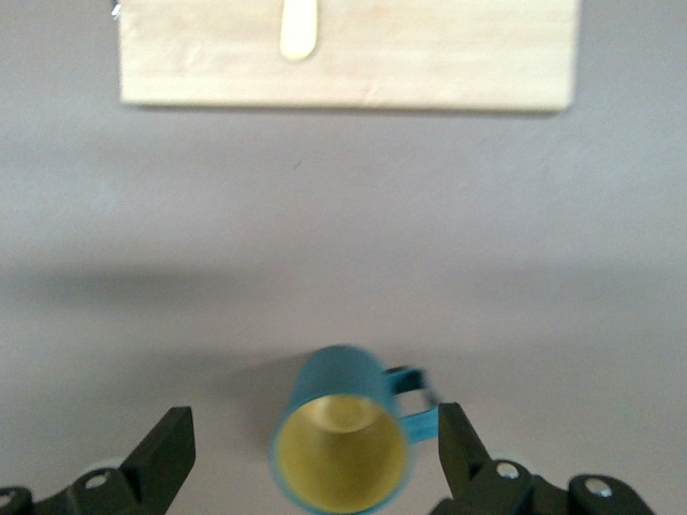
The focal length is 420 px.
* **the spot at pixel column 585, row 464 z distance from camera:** 0.34 m
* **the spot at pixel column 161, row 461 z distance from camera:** 0.12 m
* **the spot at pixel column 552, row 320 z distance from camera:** 0.33 m
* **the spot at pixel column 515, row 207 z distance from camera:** 0.32 m
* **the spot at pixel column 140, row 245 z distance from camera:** 0.32 m
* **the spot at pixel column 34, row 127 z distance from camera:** 0.32 m
